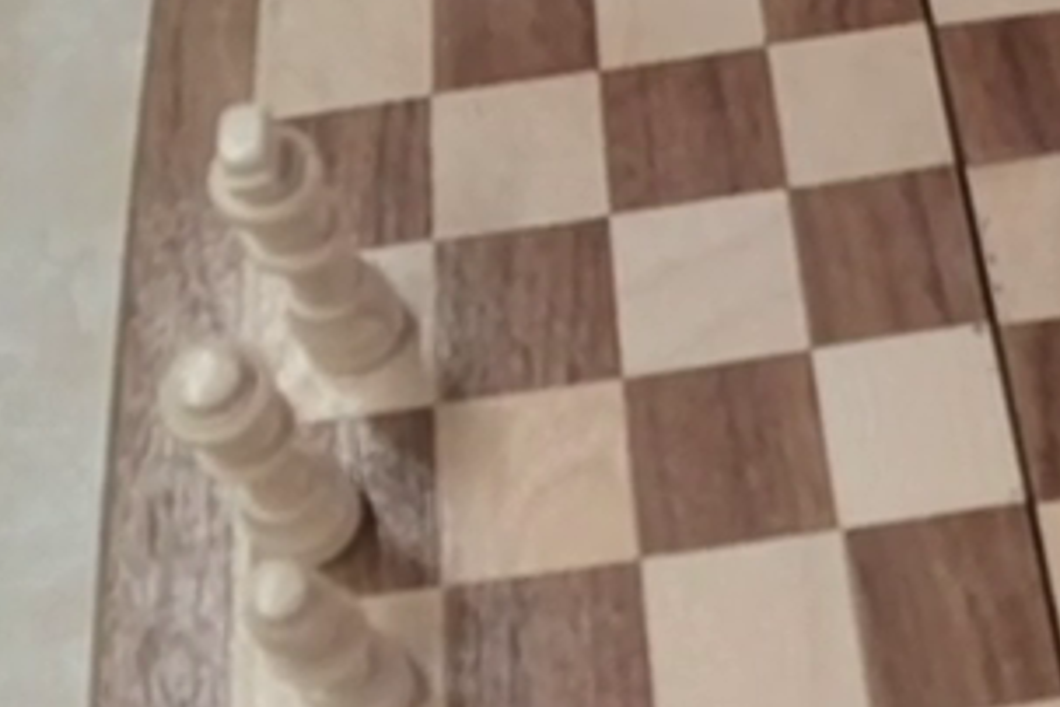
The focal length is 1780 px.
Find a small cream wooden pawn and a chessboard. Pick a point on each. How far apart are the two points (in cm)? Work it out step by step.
Small cream wooden pawn: at (348, 673), depth ~ 23.2 cm
Chessboard: at (932, 589), depth ~ 25.4 cm
Offset in the image plane ~ 8.0 cm
Depth offset = 25.4 - 23.2 = 2.2 cm
Distance = sqrt(offset in the image plane**2 + depth offset**2) = sqrt(8.0**2 + 2.2**2) = 8.3 cm
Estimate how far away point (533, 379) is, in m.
0.277
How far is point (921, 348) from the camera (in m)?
0.276
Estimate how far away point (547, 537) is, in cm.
26.3
